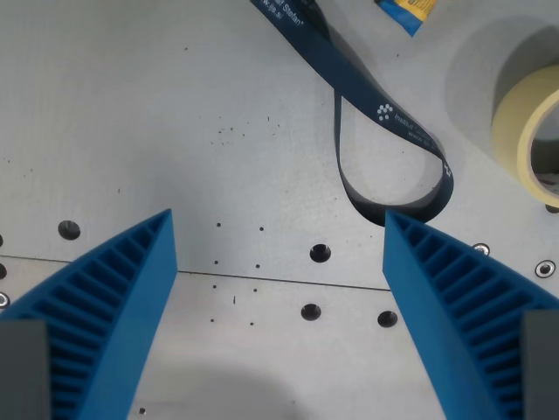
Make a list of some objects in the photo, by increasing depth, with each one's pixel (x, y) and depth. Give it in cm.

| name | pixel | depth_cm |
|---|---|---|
| dark blue lanyard | [302, 23] | 36.3 |
| beige masking tape roll | [517, 120] | 37.2 |

